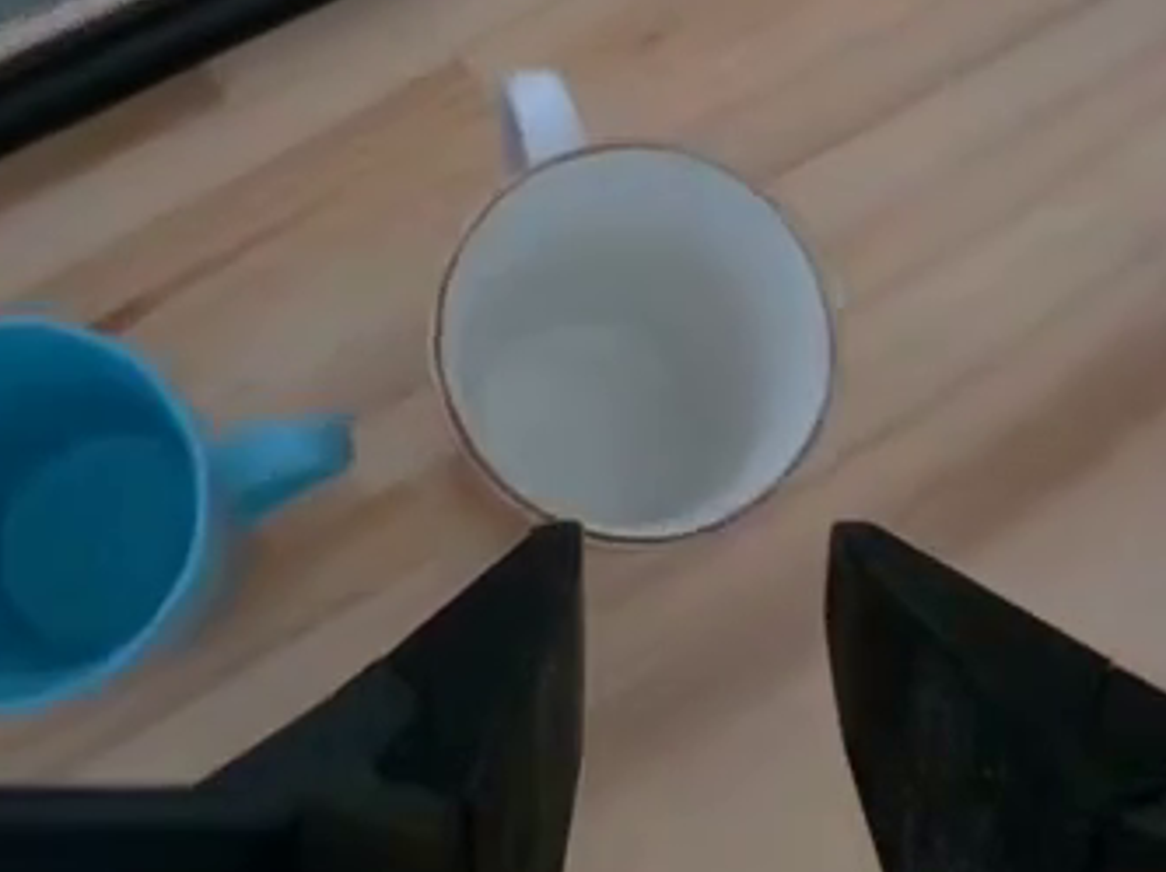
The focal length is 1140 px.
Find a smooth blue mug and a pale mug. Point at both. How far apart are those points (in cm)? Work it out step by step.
Smooth blue mug: pixel (19, 513), depth ~ 33.2 cm
Pale mug: pixel (632, 313), depth ~ 27.7 cm
Offset across the image ~ 18.8 cm
Depth offset = 33.2 - 27.7 = 5.5 cm
Distance = sqrt(offset across the image**2 + depth offset**2) = sqrt(18.8**2 + 5.5**2) = 19.6 cm
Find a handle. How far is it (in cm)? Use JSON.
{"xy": [274, 460], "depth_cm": 27.4}
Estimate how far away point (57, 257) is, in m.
0.356
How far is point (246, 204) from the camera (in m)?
0.369
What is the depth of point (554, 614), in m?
0.085
